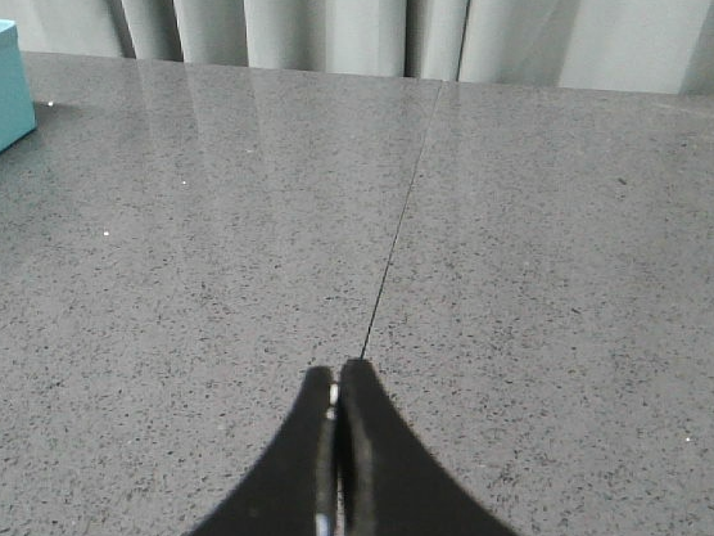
Kindly provide the distance between the surface at x=469, y=244 and the surface at x=103, y=197. Give it in centimetres.
=> Roughly 29.8 cm.
Kindly provide the distance between the surface at x=23, y=194 and the surface at x=636, y=271. Give it in centimetres.
=> Roughly 47.6 cm.
Kindly provide the distance between the surface at x=696, y=463 and the surface at x=197, y=417. Give it in centimetres.
=> Roughly 25.2 cm.
Is the separation between the surface at x=636, y=271 and the camera under 60 cm? (Y/N)
=> Y
